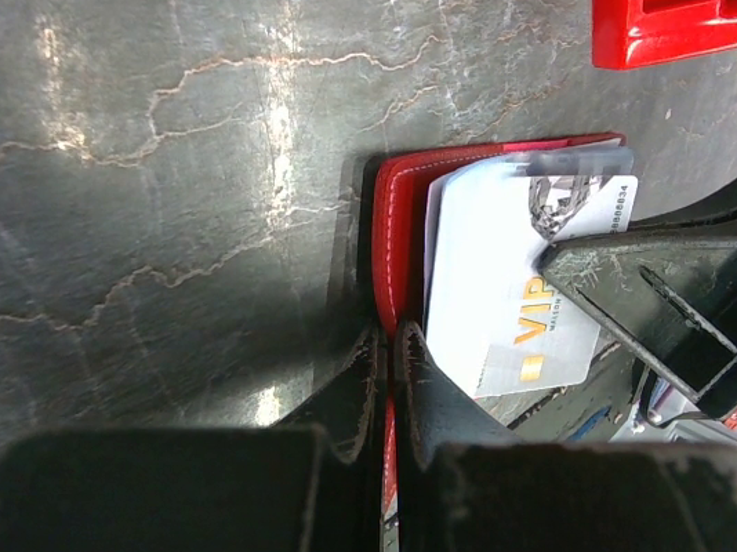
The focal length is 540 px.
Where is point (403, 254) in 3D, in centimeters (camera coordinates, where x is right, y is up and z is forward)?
(0.9, 0.6, 14.0)

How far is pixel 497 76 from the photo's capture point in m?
0.151

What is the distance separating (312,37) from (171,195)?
0.040m

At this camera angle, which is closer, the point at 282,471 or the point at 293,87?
the point at 282,471

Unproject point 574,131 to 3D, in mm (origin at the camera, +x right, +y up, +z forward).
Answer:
(78, 55, 199)

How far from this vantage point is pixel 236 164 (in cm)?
10.2

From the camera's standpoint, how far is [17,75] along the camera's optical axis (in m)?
0.074

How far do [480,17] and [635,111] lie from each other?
136 millimetres

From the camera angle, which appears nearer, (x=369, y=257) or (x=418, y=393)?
(x=418, y=393)

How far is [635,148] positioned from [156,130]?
23.5cm

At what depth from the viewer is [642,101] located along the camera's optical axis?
239mm

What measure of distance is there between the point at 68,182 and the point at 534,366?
0.530ft

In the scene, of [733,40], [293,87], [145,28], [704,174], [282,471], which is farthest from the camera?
[704,174]

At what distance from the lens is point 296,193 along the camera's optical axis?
4.53 inches

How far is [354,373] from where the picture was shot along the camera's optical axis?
105 millimetres

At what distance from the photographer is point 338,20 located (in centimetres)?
10.6

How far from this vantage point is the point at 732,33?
0.414ft

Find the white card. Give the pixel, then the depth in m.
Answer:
[501, 278], 0.169 m
